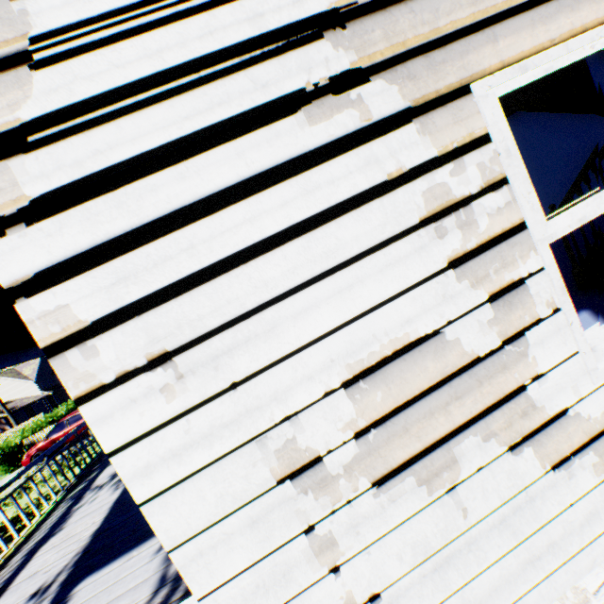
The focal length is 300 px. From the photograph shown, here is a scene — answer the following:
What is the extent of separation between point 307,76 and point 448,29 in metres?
0.71

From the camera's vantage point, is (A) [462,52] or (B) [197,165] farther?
(A) [462,52]

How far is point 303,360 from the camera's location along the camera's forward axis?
1.28 metres

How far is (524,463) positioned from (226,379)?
1.51m

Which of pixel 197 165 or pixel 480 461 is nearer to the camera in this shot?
pixel 197 165

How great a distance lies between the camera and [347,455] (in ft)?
4.35

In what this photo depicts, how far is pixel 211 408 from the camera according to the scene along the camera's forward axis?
1217mm

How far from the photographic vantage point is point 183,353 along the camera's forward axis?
1.19 meters

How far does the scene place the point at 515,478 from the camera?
1.48m

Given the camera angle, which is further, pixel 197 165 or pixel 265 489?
pixel 265 489

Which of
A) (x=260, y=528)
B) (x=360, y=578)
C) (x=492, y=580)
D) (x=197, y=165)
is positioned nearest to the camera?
(x=197, y=165)

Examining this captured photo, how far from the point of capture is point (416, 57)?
52.6 inches

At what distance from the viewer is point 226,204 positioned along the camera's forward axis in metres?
1.21

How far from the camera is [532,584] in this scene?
152cm

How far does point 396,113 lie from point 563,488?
2.01 meters

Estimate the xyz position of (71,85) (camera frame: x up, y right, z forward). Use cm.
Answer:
(79, -84, 110)

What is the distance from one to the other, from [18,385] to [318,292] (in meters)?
80.8

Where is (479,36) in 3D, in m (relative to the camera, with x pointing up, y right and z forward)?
(1.22, 0.82, 1.39)

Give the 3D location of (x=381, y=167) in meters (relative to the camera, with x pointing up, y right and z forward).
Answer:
(0.59, 0.35, 1.32)

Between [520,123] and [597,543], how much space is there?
10821 mm

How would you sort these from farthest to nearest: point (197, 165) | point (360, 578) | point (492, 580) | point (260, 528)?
point (492, 580) > point (360, 578) > point (260, 528) > point (197, 165)

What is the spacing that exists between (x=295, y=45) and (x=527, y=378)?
184cm

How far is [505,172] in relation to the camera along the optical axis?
4.68ft
